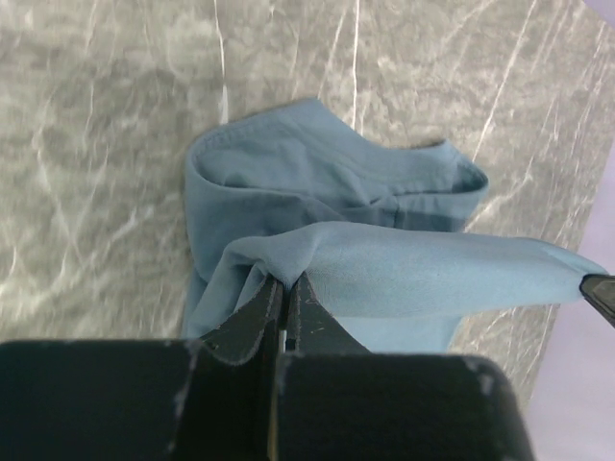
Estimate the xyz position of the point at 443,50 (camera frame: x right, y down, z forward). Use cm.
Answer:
(11.2, -14.9, 30.3)

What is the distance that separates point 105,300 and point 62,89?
10.8cm

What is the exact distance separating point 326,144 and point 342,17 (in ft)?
0.266

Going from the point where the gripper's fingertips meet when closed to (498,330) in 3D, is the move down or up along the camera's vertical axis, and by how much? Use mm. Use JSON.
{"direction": "down", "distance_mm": 118}

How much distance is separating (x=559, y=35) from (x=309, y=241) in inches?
17.01

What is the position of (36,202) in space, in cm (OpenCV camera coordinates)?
(-12.6, -1.4, 17.4)

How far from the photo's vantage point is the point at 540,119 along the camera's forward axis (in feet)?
1.399

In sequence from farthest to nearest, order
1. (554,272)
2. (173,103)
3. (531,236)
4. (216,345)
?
(531,236) > (554,272) > (173,103) > (216,345)

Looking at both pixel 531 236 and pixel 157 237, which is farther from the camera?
pixel 531 236

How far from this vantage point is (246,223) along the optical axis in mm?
229

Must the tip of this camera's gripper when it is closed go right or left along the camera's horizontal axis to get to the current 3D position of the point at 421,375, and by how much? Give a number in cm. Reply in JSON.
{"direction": "right", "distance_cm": 1.6}

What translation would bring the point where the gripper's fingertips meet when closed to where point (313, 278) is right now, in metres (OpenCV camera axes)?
(0.009, 0.001, 0.003)

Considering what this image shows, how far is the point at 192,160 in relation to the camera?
207mm

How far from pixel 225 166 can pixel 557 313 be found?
67.7 cm

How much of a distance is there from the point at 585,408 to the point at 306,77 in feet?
2.473

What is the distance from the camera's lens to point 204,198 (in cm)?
21.3

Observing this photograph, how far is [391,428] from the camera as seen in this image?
29mm

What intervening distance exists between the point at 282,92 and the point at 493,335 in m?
0.453

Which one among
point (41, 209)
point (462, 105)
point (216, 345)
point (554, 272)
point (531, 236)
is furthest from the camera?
point (531, 236)

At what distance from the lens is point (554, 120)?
0.446 metres

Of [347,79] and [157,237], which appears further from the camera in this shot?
[347,79]

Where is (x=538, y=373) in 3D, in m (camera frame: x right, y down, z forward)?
(0.423, 0.255, 0.677)

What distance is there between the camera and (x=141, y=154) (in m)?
0.195

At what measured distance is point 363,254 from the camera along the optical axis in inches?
6.45

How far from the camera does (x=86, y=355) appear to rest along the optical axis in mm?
33

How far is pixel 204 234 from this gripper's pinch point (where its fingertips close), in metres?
0.091
